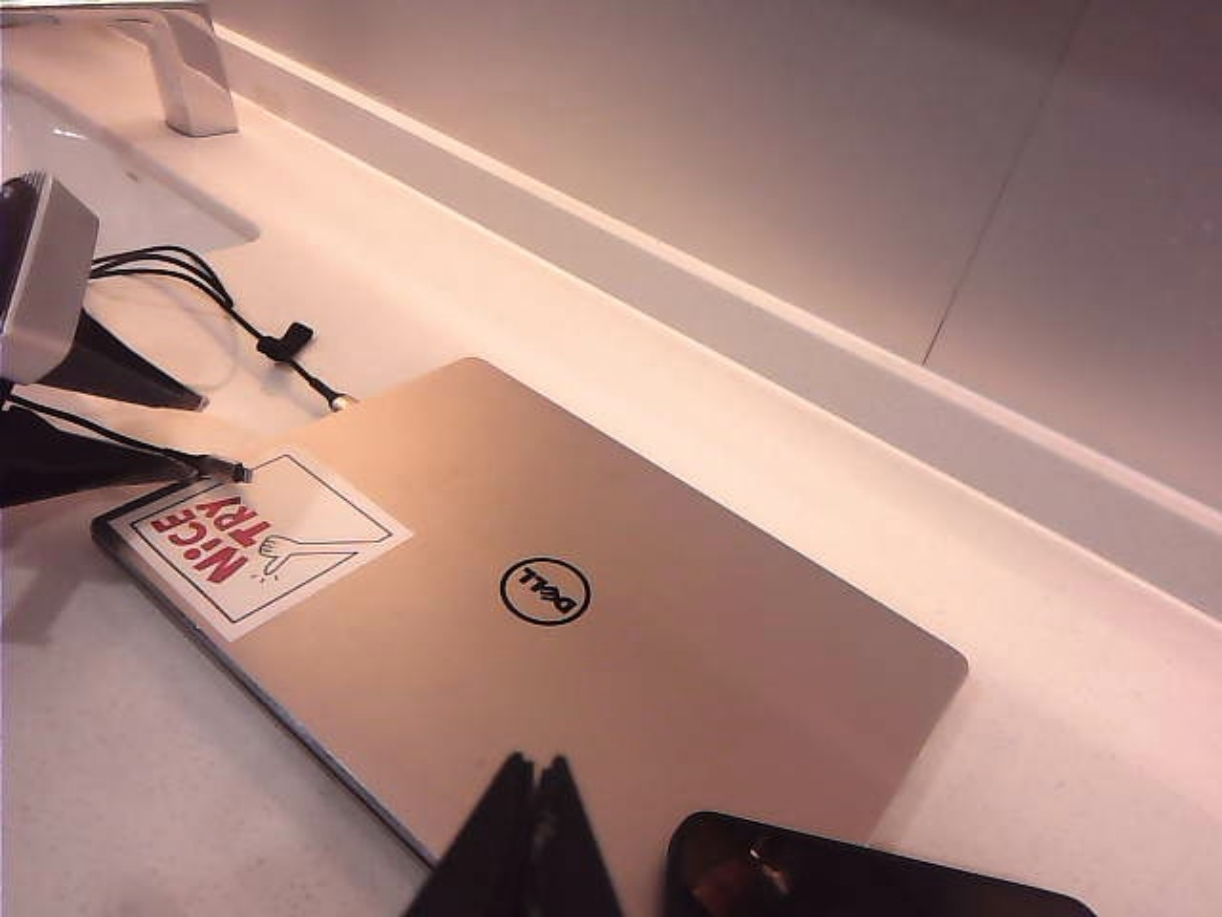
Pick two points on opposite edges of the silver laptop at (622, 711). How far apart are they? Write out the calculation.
Physical size ≈ 28.5 cm
Opposite edges: (251, 484), (823, 834)
Apparent size = √((823 − 251)² + (834 − 484)²) = 671 px
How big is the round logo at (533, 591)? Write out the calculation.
Physical size ≈ 3.9 cm
Opposite edges: (501, 591), (589, 591)
Apparent size = 589 − 501 = 88 px
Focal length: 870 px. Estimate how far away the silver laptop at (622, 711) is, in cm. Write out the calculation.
Distance = focal length × physical size / apparent size = 870 × 28.5 / 671 = 37.0 cm
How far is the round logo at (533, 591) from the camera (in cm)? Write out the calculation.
Distance = focal length × physical size / apparent size = 870 × 3.9 / 88 = 38.6 cm
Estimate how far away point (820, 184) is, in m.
0.534
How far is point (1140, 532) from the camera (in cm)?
48.9
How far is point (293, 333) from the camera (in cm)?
53.4
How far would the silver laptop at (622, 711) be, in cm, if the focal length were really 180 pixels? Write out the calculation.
Distance = focal length × physical size / apparent size = 180 × 28.5 / 671 = 7.6 cm
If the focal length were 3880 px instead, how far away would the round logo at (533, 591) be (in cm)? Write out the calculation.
Distance = focal length × physical size / apparent size = 3880 × 3.9 / 88 = 172.0 cm
